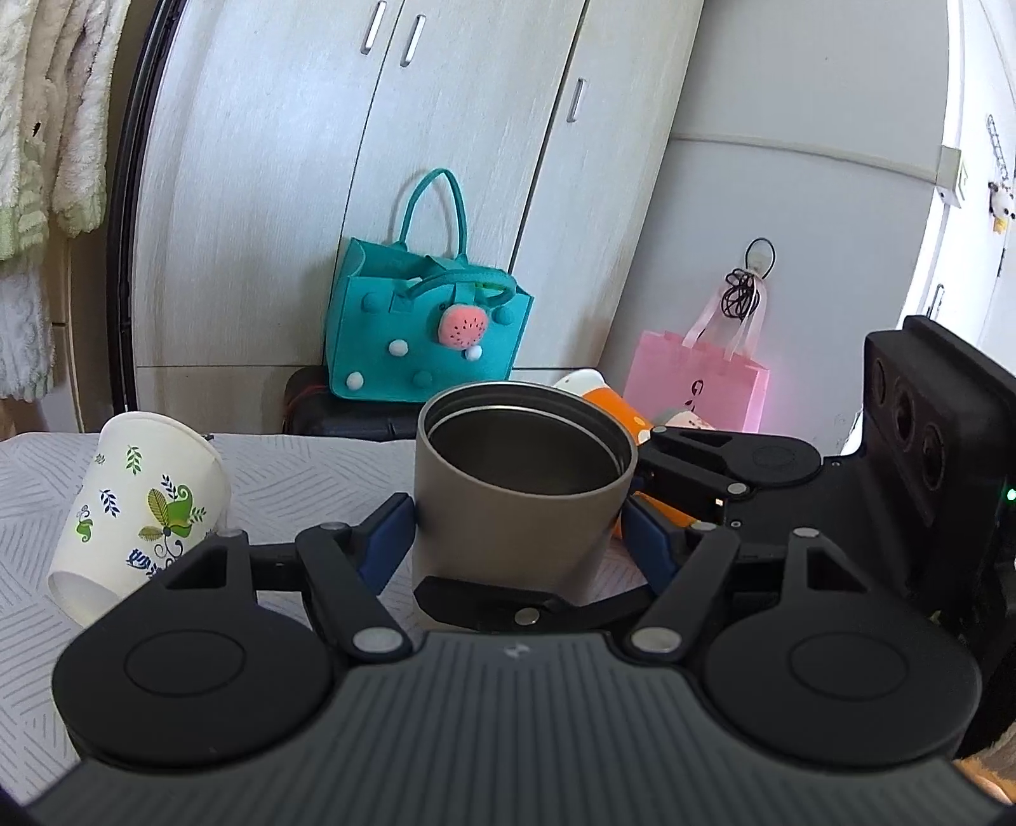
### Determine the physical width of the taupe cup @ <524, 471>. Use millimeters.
63 millimeters

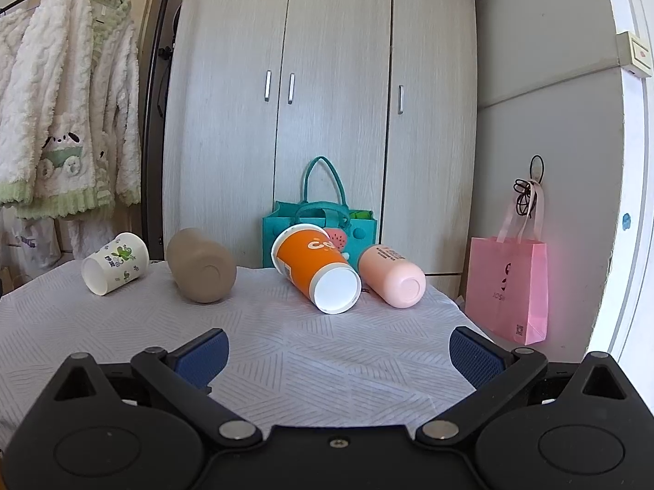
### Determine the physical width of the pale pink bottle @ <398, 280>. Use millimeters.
56 millimeters

